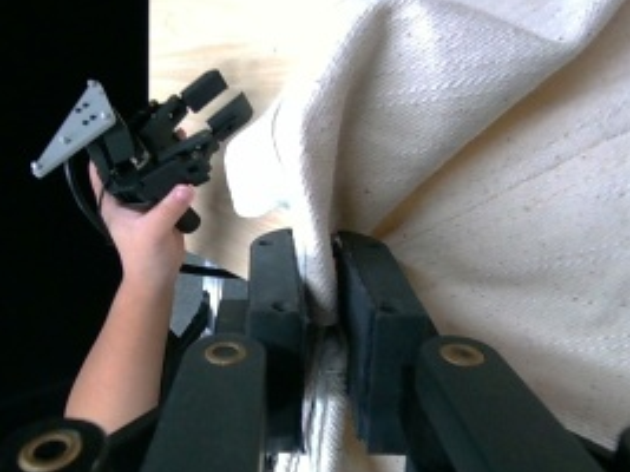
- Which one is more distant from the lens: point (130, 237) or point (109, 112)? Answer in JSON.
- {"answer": "point (130, 237)"}
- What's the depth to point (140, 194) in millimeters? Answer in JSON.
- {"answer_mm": 411}
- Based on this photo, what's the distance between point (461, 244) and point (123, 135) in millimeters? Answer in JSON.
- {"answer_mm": 324}
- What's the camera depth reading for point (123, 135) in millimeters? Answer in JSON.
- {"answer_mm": 392}
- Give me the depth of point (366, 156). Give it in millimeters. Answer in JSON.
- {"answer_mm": 114}
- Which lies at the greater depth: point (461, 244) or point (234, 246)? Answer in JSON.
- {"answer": "point (234, 246)"}
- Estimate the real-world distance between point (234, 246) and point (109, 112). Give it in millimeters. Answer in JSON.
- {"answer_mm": 192}
